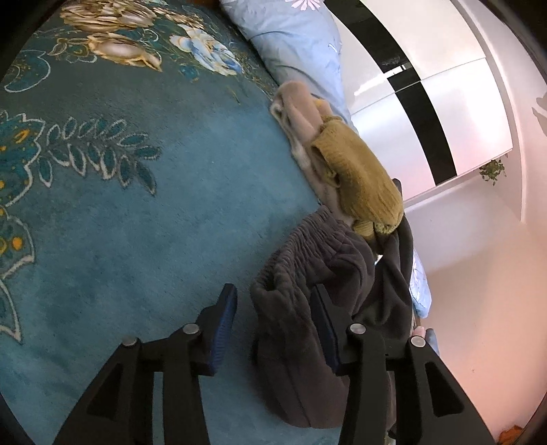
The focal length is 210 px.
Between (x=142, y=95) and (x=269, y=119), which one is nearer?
(x=142, y=95)

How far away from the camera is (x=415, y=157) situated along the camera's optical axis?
4.952 ft

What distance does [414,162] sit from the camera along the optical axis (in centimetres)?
153.9

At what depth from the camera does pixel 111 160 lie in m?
0.108

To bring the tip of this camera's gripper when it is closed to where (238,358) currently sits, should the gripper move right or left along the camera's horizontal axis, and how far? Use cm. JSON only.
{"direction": "left", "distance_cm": 2.4}

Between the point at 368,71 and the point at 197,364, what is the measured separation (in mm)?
1894

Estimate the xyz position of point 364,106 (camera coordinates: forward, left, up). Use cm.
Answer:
(137.1, -76.0, 106.7)

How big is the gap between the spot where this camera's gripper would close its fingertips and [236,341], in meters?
0.050

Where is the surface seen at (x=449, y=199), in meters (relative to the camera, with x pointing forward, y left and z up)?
(2.573, -2.964, 0.623)

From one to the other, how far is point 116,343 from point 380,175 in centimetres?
41.4

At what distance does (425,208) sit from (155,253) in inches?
153.64

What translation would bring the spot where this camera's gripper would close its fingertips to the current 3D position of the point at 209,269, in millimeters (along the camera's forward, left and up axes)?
(17, 46, 10)

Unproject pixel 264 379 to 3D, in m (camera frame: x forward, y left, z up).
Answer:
(0.140, 0.006, -0.114)

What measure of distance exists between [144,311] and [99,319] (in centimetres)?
2.8

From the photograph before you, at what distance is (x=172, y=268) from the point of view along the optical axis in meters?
0.125

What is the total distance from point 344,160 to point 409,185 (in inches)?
74.32

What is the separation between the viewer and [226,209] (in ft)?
0.606

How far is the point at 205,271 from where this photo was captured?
0.473 ft

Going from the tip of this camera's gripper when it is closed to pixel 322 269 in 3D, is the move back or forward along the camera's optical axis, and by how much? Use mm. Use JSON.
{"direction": "forward", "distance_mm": 35}

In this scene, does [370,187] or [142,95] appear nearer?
[142,95]

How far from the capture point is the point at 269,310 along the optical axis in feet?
0.412

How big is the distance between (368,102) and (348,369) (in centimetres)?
187.0

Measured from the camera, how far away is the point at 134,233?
0.111 m

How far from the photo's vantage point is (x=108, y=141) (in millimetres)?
108

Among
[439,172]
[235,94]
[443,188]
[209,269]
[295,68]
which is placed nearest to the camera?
[209,269]

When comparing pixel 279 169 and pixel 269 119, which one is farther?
pixel 269 119

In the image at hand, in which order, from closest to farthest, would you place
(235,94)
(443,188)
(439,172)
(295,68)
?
(235,94)
(295,68)
(439,172)
(443,188)
